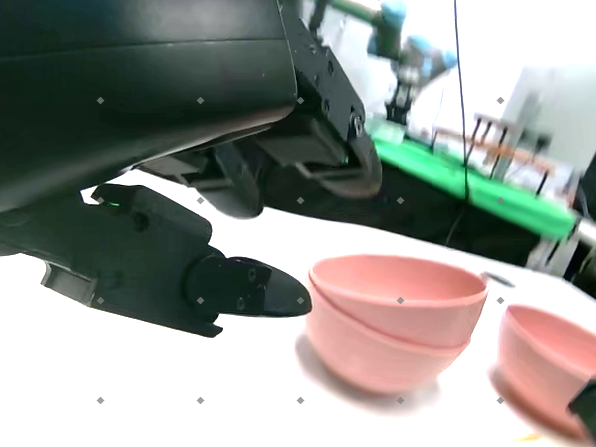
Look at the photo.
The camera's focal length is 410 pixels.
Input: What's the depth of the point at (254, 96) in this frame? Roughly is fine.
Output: 80 mm.
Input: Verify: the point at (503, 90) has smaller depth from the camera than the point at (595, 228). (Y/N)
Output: N.
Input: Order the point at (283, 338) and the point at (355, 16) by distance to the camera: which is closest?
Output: The point at (283, 338).
